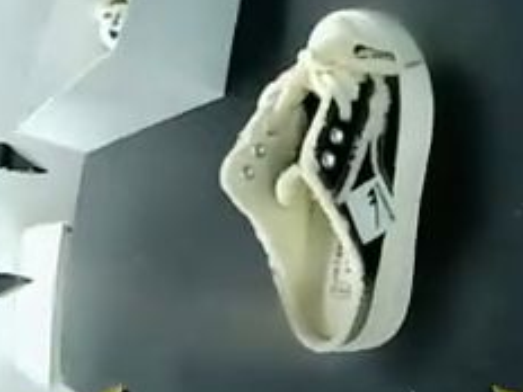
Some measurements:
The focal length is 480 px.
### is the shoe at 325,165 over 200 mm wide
no

